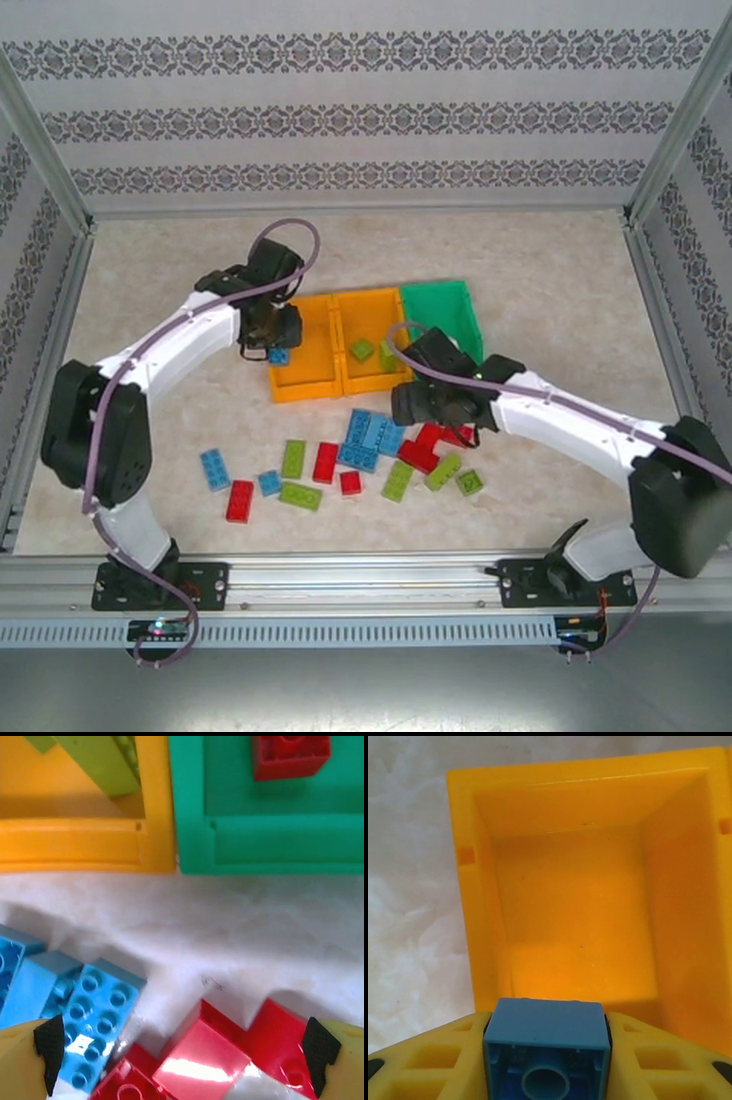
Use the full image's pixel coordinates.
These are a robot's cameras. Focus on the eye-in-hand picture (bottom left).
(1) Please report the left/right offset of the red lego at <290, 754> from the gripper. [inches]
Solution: About 2.0 in to the right.
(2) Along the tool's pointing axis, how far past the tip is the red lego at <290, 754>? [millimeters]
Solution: 87 mm more.
